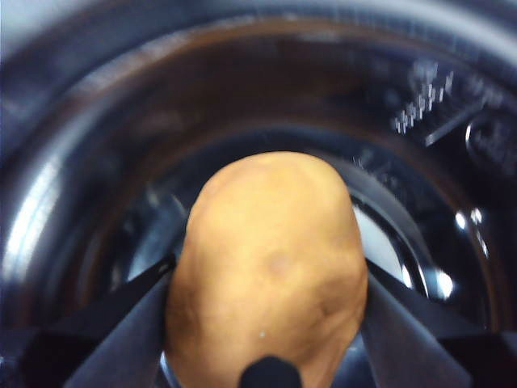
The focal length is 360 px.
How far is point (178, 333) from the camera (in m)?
0.096
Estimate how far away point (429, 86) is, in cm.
12.8
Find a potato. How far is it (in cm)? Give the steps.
Position in the image: (270, 235)
Edge pixels: (266, 153), (266, 356)
Apparent size = 356 - 153 = 203 px
Physical size ≈ 5.3 cm
Depth = focal length · physical size / apparent size = 360 · 5.3 / 203 = 9.4 cm
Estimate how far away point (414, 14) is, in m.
0.110
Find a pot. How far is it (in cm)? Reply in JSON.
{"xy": [90, 169], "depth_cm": 15.2}
